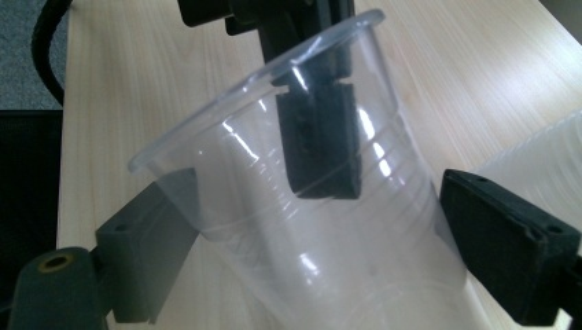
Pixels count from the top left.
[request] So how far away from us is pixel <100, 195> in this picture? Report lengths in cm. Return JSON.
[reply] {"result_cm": 15.2}
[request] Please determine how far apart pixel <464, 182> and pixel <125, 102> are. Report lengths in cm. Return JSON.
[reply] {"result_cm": 18.4}
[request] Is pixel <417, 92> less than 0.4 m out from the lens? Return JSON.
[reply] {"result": true}
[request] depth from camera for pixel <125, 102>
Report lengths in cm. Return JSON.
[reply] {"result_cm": 18.1}
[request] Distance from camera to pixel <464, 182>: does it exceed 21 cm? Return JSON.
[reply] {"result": false}
